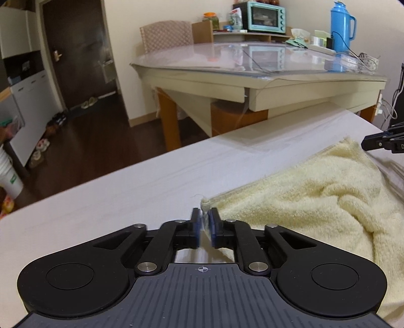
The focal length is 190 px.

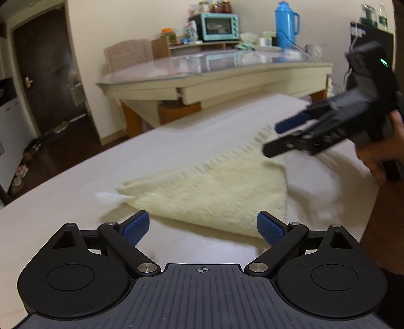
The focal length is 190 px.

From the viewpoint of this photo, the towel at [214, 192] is 20 centimeters away.
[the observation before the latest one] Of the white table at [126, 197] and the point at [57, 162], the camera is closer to the white table at [126, 197].
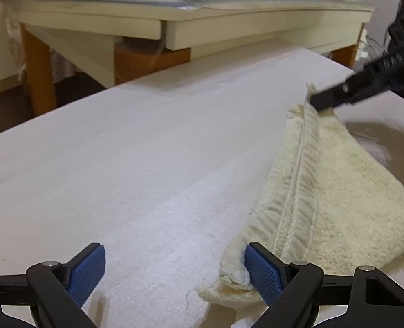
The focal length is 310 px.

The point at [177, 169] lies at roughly 25 centimeters from the camera.
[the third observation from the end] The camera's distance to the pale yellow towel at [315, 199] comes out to 17 centimeters.
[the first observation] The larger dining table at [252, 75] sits 26 centimeters from the camera.
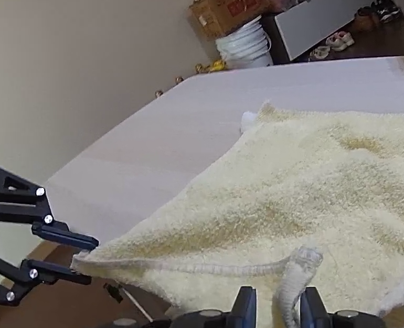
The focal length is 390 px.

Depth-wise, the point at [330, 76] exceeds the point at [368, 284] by 30 centimeters.
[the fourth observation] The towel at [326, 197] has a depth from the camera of 24 centimeters.
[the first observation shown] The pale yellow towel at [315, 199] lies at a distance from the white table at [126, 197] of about 22 centimeters.
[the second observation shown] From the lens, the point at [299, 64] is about 56 centimeters away.
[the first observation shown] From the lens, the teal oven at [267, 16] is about 124 centimeters away.
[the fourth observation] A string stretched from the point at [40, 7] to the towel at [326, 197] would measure 193 centimeters.
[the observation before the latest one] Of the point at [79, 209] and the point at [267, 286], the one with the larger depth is the point at [79, 209].
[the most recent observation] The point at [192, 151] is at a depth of 45 centimeters.
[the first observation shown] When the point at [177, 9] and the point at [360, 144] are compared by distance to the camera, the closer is the point at [360, 144].
